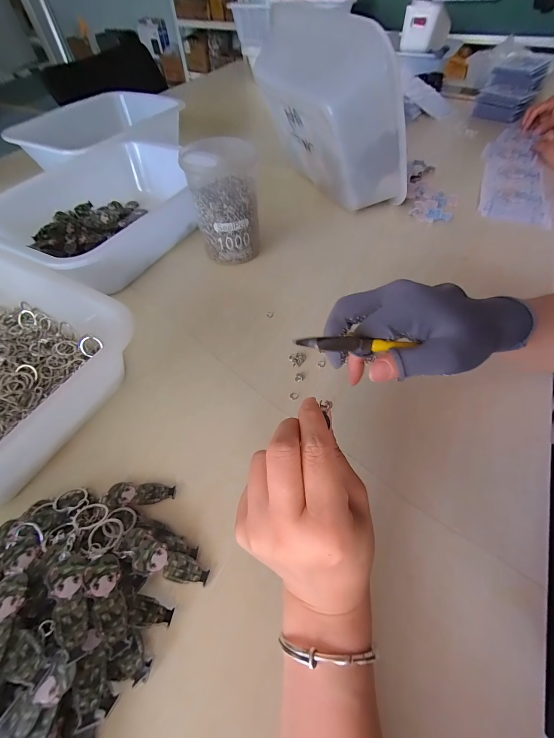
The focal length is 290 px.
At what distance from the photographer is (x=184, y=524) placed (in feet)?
0.817

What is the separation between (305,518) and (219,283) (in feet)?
1.197

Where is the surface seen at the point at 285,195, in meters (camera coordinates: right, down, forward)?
(0.021, -0.430, 0.708)

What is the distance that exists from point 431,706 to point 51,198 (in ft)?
2.781

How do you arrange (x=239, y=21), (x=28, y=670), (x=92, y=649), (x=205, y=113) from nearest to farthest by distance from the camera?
(x=28, y=670) < (x=92, y=649) < (x=239, y=21) < (x=205, y=113)

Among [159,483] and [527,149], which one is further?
[527,149]

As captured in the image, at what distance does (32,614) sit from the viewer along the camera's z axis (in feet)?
0.628

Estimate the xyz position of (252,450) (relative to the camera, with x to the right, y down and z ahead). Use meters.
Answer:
(-0.024, 0.079, 0.278)

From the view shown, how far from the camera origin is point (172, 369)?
13.56 inches

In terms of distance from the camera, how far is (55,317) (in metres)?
0.357

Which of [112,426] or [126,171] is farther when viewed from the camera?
[126,171]

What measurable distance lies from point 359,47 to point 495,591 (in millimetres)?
671

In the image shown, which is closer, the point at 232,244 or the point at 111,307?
the point at 111,307

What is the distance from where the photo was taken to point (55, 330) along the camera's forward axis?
0.369 meters

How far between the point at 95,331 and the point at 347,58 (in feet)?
1.741

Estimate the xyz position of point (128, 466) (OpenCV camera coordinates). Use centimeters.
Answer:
(-14.3, 9.4, 27.5)

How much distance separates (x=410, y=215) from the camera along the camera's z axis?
51.5 cm

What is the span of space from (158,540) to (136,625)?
2.02 inches

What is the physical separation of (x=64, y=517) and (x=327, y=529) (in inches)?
9.15

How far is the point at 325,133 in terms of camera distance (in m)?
0.414

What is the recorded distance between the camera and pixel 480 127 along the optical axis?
0.756 m

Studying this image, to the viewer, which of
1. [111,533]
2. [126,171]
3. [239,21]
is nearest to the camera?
[111,533]

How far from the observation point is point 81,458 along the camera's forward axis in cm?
28.1
